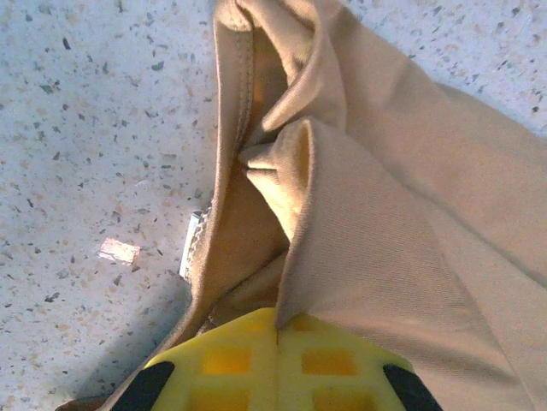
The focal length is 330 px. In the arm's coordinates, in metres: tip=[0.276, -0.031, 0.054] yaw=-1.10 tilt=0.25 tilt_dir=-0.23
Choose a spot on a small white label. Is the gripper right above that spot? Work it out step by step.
Small white label: pixel (188, 246)
Going straight down, the gripper lands at: (262, 264)
Gap right in the picture ≈ -0.028 m
Gap up in the picture ≈ 0.009 m
Picture right, in the arm's axes = (cos(yaw), sin(yaw)) = (cos(-1.10), sin(-1.10)) = (0.454, -0.891)
Picture up, in the arm's axes = (-sin(yaw), cos(yaw)) = (0.891, 0.454)
Move = gap right * picture right + gap up * picture up = -0.028 * (0.454, -0.891) + 0.009 * (0.891, 0.454) = (-0.005, 0.029) m
New position = tip + move = (0.276, -0.031) + (-0.005, 0.029) = (0.271, -0.002) m
Distance to move = sqrt((-0.005)^2 + 0.029^2) = 0.029 m
Lined up (within 0.02 m)? 0.029 >= 0.02, so no
